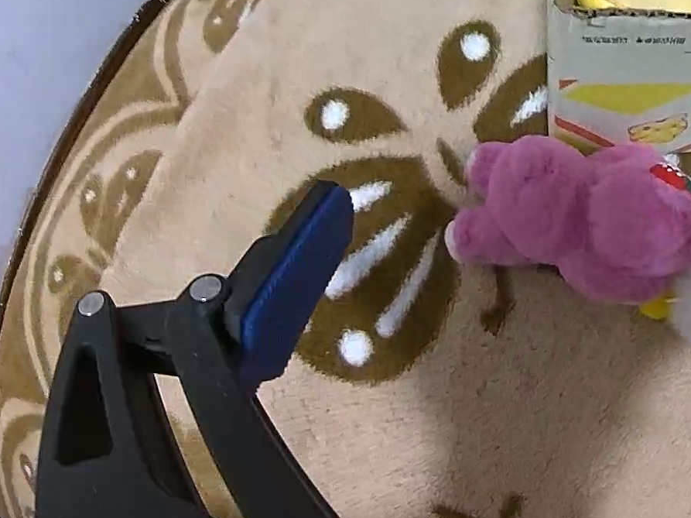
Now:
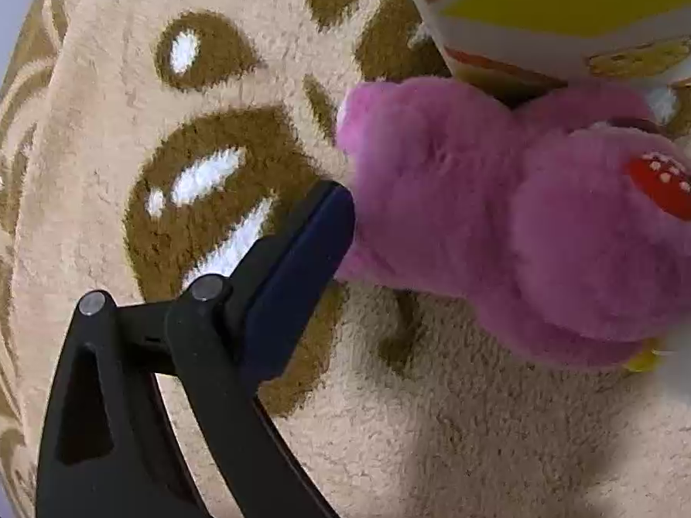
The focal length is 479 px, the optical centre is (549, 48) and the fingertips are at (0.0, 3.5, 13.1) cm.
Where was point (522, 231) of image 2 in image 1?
[594, 209]
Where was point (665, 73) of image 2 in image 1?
[673, 141]
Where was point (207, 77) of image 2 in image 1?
[358, 134]
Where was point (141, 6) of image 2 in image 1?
[287, 77]
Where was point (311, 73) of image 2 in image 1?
[441, 137]
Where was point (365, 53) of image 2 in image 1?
[480, 127]
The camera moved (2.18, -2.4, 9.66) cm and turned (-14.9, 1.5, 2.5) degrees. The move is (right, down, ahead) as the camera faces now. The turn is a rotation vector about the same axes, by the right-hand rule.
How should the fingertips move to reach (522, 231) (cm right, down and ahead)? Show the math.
In image 1: (594, 209)
Lens distortion: small
Without the rotation = (594, 209) rotated by (14.9, -1.5, -2.5) degrees = (583, 77)
Shift in y = 77 − 231 = -154 px
Pixels from centre = 77 − 48 = 29 px
Depth = (focal length × move down − pixels from centre × move ahead) / shift = (479 × (-2.4) − 29 × 9.66) / (-154) = (-1149.6 − 280.14) / (-154) = -1429.74 / (-154) = 9.3 cm
Right of the camera ≈ -0.5 cm
Down from the camera ≈ 3.8 cm
From the fingertips = (right, down, depth) − fingertips = (-0.5, 3.8, 9.3) − (0.0, 3.5, 13.1) = (-0.5, 0.3, -3.8) cm
If I closed now, would that point be between the fingertips? maybe
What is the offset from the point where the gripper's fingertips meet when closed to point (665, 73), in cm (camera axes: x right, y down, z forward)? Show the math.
In image 1: (673, 141)
Lens distortion: too large to triangulate
Depth ≈ 13.6 cm
Right of the camera = (x − centre x) × depth / focal length = (665 − 549) × 13.6 / 479 = 3.3 cm
Down from the camera = (y − centre y) × depth / focal length = (73 − 48) × 13.6 / 479 = 0.7 cm
From the fingertips = (right, down, depth) − fingertips = (3.3, 0.7, 13.6) − (0.0, 3.5, 13.1) = (3.3, -2.8, 0.5) cm
If I closed now, would that point be between the fingertips? no
